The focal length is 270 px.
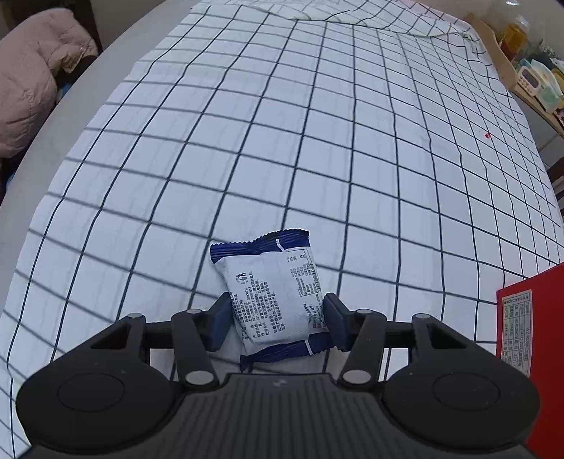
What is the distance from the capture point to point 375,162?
0.235 metres

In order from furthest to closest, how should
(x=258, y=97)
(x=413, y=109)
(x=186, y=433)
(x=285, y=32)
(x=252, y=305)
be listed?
(x=285, y=32)
(x=413, y=109)
(x=258, y=97)
(x=252, y=305)
(x=186, y=433)

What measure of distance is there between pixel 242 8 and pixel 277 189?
366 millimetres

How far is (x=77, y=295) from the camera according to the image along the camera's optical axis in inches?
5.91

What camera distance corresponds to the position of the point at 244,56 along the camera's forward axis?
276mm

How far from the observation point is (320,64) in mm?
289

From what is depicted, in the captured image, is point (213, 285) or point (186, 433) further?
point (213, 285)

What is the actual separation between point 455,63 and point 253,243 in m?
0.583

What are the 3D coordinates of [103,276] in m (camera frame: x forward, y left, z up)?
(0.160, 0.128, -0.033)

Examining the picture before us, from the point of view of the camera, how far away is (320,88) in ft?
0.875

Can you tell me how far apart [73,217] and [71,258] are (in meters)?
0.036

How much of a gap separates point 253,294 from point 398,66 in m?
0.389

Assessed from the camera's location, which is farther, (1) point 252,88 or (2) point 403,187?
(1) point 252,88

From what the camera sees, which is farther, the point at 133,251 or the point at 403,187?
the point at 403,187

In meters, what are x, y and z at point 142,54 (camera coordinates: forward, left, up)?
(0.263, 0.182, 0.231)

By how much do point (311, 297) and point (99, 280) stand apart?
14.9cm

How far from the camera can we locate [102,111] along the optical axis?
0.713ft

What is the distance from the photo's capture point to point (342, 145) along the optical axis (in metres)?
0.236

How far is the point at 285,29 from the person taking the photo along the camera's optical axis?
32.1 centimetres

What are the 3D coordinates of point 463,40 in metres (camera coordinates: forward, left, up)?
(0.415, -0.444, 0.462)

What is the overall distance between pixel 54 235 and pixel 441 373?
25.7cm

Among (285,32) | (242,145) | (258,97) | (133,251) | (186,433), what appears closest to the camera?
(186,433)

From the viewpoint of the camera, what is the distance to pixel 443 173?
24.8cm
